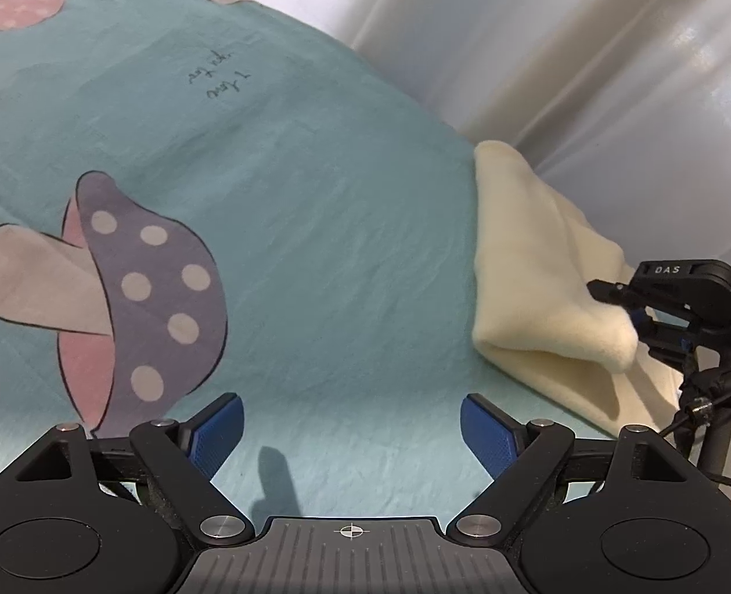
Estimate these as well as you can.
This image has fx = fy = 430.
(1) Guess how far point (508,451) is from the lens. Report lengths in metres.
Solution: 0.104 m
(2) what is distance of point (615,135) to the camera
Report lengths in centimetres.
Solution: 51.1 cm
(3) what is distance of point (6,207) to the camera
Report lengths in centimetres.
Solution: 17.3 cm
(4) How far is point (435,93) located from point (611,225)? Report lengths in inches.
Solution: 13.7 in
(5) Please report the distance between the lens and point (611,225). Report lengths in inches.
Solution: 24.1 in
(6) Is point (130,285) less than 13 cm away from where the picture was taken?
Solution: no
